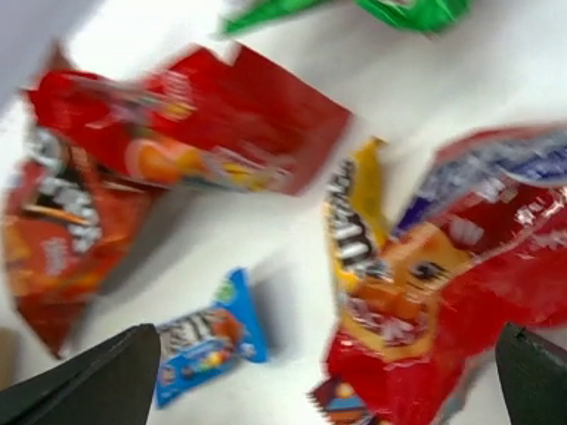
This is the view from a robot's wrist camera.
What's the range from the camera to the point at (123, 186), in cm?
Close to 43.1 centimetres.
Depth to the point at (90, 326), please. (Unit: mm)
The depth is 526 millimetres.
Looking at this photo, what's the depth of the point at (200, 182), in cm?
I'd estimate 39.0 centimetres.
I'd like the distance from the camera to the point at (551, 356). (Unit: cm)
The point at (551, 356) sits about 10.9 centimetres away.
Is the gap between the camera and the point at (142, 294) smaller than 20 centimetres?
No.
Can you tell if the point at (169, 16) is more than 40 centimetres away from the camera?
Yes.
